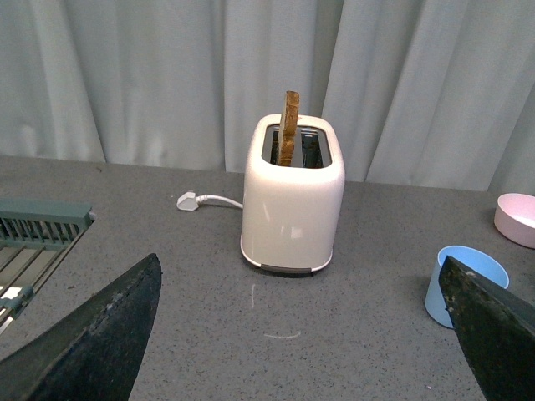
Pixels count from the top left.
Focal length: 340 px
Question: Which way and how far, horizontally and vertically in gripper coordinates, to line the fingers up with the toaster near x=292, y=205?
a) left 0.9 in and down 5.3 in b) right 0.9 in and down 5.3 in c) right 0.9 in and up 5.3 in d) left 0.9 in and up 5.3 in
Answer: b

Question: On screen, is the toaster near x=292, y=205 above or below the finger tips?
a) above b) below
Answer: a

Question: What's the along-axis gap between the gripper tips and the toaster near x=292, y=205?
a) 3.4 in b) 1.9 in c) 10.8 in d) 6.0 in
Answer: c

